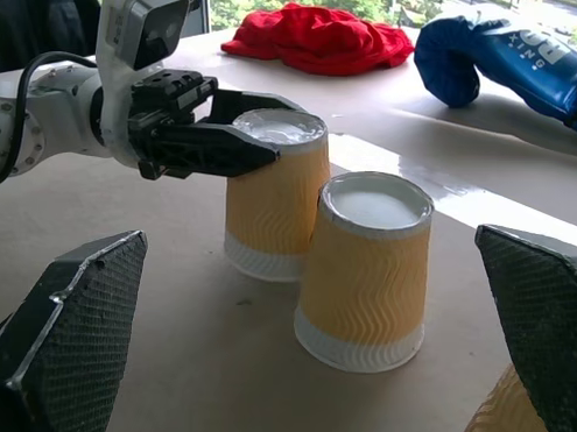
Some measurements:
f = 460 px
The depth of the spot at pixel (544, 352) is 0.080 m.
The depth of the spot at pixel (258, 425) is 0.211 m.
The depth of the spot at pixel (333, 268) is 0.229 m.
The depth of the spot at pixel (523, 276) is 0.087 m.
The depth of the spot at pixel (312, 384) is 0.227 m.
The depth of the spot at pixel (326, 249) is 0.228 m.
